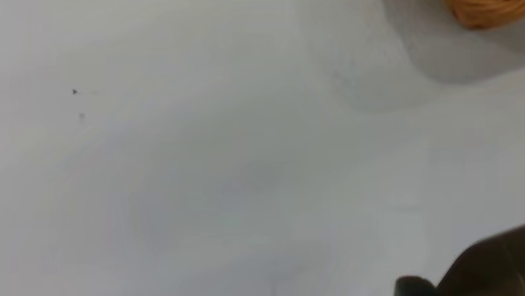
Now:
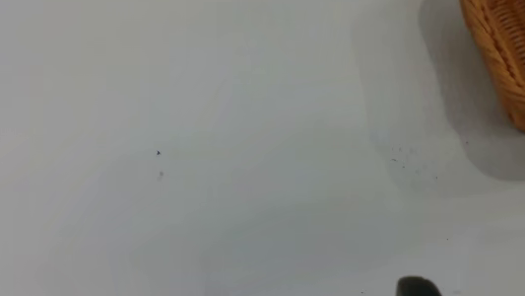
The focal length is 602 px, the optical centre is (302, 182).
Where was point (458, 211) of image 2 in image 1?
[405, 122]
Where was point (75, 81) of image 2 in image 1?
out of view
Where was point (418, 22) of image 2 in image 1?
out of view
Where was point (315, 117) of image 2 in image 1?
[245, 29]
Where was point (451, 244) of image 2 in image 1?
[400, 158]
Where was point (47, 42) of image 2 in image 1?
out of view
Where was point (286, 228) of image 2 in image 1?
[227, 158]
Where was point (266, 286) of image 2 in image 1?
[213, 223]
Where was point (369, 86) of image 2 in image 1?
out of view
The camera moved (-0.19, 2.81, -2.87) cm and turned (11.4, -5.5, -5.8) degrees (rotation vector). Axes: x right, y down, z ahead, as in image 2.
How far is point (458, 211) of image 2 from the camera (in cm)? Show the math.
Match in image 1: (405, 122)
Lens distortion: small
With the camera's turn undone = (405, 122) rotated by (-11.4, 5.5, 5.8) degrees = (466, 256)
Disparity in y = 256 - 211 = 45 px
Pixels from centre = 256 - 182 = 74 px
Depth = (focal length × move down - pixels from centre × move ahead) / disparity = (602 × 2.81 - 74 × (-2.87)) / 45 = (1691.62 - (-212.38)) / 45 = 1904 / 45 = 42.3 cm
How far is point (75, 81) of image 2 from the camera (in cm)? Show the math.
Match in image 1: out of view, so can't triangulate
Depth ≈ 51.9 cm
